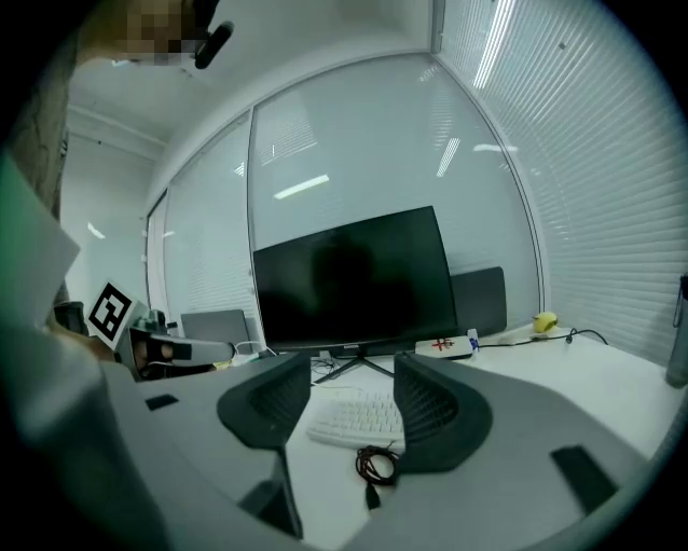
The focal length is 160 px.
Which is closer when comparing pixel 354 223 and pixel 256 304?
pixel 354 223

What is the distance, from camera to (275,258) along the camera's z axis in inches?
20.74

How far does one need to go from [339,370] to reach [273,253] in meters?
0.447

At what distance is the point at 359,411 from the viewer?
0.942 ft

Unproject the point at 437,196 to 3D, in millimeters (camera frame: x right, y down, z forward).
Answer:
(354, -300, 535)

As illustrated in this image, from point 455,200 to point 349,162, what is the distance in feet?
1.509

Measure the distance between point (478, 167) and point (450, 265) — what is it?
43.9 centimetres

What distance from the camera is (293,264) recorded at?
509mm

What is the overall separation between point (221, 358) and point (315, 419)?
25.1cm

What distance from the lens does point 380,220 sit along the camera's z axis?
17.66 inches

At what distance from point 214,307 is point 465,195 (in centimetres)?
141.6

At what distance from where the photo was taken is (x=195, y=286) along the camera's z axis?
0.919m

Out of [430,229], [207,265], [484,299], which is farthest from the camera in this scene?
[207,265]

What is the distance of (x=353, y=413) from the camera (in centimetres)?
28.4

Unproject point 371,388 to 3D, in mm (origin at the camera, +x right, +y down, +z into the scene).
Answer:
(73, 306, 386)

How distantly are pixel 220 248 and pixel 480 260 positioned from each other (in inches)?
50.44

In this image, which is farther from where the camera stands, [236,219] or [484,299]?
[236,219]

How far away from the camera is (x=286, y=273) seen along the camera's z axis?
515 millimetres

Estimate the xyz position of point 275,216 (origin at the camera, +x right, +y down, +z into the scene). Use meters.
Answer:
(-0.329, -0.284, 0.725)

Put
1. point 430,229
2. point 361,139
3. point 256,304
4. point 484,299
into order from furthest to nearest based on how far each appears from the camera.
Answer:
point 256,304 > point 361,139 > point 484,299 > point 430,229

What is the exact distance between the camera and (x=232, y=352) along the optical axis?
0.176 m

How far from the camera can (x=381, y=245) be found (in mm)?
446

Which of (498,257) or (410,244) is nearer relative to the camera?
(410,244)
